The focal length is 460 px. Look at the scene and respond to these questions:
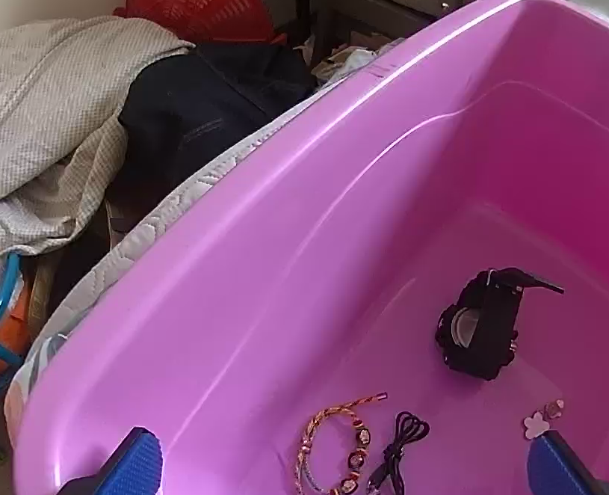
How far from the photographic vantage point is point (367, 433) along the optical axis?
0.861ft

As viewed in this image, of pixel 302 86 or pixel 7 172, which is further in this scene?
pixel 302 86

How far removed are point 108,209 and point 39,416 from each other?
1.923 feet

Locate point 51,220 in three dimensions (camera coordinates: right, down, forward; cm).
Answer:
(-39.8, -5.2, 64.5)

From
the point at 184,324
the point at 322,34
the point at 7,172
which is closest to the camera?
the point at 184,324

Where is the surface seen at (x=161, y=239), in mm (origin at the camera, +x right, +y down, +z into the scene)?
(-40, -3, 124)

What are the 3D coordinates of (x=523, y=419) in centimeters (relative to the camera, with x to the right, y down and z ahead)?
(14.5, 11.2, 26.4)

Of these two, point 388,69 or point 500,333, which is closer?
point 388,69

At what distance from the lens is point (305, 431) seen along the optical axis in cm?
26.7

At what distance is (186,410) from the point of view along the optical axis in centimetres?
15.4

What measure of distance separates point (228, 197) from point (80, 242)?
65.9cm

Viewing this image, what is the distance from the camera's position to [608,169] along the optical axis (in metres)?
0.269

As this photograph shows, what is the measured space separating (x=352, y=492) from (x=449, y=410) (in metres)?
0.082

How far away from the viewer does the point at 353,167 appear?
17.7cm

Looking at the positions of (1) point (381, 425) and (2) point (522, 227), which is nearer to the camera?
(1) point (381, 425)

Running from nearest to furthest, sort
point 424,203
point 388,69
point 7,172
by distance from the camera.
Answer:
point 388,69
point 424,203
point 7,172

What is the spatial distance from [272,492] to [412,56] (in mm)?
245

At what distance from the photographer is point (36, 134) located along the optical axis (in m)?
0.616

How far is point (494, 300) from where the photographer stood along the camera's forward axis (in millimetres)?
253

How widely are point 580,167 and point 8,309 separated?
0.739 m

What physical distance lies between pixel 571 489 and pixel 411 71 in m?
0.158

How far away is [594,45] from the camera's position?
0.739 feet

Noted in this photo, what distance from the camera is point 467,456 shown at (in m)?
0.254
